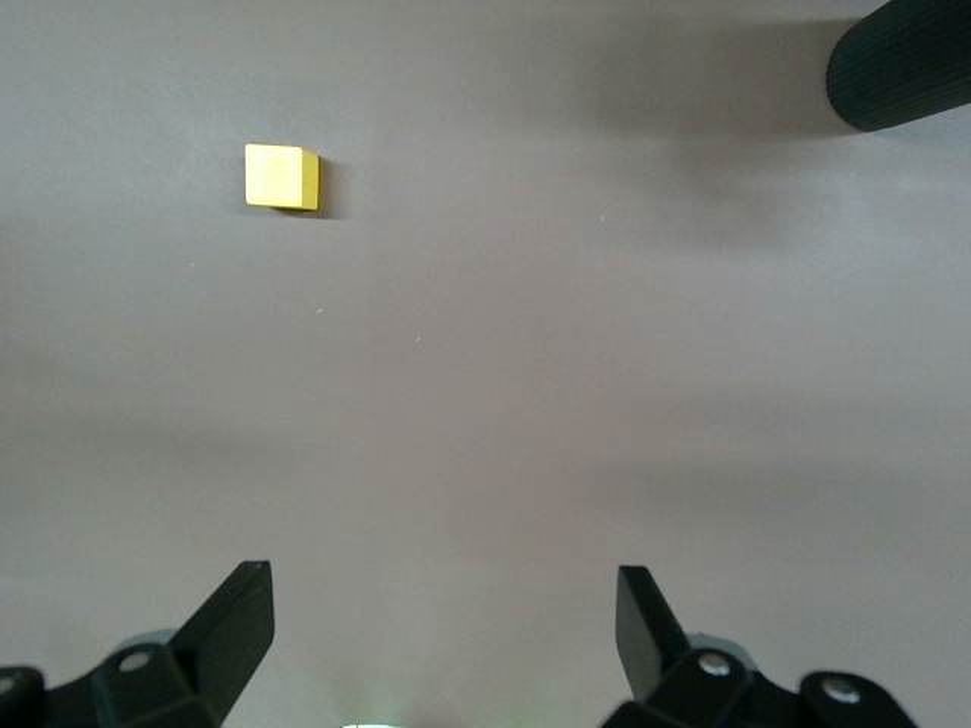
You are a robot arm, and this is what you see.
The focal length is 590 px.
Left or right of the gripper: the small bright yellow cube? Tell me briefly.
Answer:
From what I can see, left.
how far ahead of the gripper tips is the small bright yellow cube along its axis
(in inches) Tell me briefly.
Answer:
14.3 inches in the pointing direction.
Is the small bright yellow cube higher or lower than the gripper's aim point in the wrist camera, and by what distance in inches? Tell me briefly.
Answer:
Go 7.3 inches up.
